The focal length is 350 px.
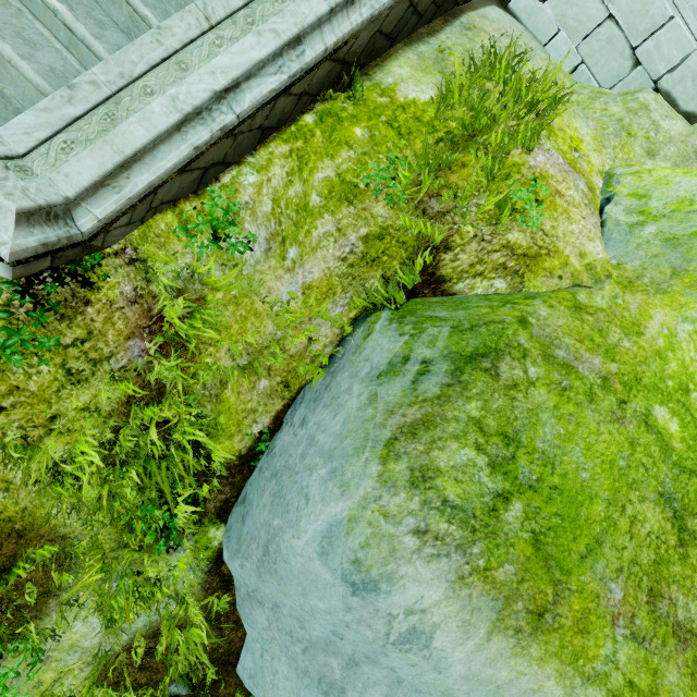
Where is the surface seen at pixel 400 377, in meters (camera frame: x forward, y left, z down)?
(2.64, -0.39, 0.22)

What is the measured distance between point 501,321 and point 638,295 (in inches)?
66.7

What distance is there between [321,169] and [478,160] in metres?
1.46

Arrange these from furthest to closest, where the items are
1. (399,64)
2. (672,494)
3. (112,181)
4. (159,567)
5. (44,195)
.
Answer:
(399,64)
(159,567)
(672,494)
(112,181)
(44,195)

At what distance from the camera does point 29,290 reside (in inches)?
84.0

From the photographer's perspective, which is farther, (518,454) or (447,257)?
(447,257)

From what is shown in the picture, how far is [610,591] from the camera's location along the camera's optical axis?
6.93 feet

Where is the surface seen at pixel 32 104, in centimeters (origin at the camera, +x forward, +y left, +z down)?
(214, 195, -150)

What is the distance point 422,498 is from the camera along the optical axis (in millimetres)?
2125

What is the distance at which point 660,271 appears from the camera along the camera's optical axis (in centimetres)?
335

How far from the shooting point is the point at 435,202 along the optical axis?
322 centimetres

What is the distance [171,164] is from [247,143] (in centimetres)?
73

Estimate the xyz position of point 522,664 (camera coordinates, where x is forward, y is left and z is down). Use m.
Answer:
(1.94, -0.96, 1.76)

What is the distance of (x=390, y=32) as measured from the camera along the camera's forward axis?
3133mm

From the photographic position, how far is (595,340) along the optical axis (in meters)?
2.86

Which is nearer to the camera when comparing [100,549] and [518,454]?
[518,454]

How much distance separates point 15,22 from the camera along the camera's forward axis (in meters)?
2.11

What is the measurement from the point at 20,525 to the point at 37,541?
0.20m

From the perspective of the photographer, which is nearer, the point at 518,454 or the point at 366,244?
the point at 518,454

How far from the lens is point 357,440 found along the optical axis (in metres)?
2.41

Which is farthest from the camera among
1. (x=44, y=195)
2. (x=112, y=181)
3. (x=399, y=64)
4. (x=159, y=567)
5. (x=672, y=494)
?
(x=399, y=64)

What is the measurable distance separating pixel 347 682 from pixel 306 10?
15.0 feet

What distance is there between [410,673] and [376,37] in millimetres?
4754
